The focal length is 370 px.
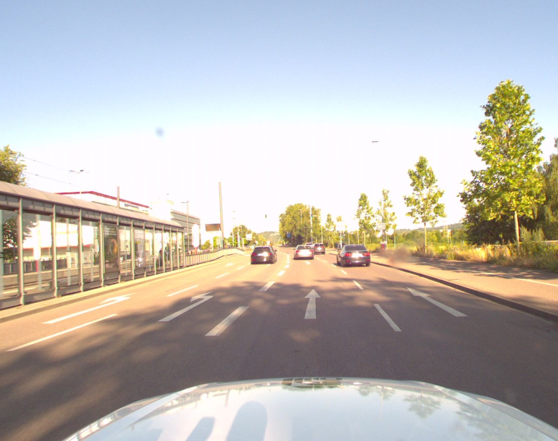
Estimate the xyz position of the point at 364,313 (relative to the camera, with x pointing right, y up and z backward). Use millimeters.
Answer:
(1845, -1968, -7687)

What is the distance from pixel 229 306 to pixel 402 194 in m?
23.9

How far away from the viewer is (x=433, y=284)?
12414 mm

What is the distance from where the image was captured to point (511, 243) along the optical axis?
16.4m

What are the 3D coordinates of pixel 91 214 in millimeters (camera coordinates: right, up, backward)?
(-6556, 194, -13685)

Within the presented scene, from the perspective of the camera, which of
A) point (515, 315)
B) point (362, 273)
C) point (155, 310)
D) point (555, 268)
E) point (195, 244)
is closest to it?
point (515, 315)

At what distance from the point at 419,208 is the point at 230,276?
63.3 feet

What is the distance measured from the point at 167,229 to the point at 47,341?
1601 cm

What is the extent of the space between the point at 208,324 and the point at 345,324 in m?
2.67

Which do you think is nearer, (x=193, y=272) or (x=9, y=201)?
(x=9, y=201)

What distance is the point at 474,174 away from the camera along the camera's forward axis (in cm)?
1840

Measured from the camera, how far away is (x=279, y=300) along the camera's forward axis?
1002 cm

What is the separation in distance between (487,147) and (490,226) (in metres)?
50.0

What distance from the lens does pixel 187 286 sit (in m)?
14.5

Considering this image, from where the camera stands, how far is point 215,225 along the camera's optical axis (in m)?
40.7

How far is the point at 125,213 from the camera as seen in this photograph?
17.1 meters

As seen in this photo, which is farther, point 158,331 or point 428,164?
point 428,164

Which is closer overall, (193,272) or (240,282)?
(240,282)

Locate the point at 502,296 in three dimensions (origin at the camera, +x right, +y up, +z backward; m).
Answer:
(5.48, -1.84, -8.59)

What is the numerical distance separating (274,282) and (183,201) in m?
14.5

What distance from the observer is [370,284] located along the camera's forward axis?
43.2ft

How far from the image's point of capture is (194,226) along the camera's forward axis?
97.5 ft

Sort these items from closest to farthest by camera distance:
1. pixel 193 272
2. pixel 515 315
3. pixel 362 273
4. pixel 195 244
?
pixel 515 315 → pixel 362 273 → pixel 193 272 → pixel 195 244
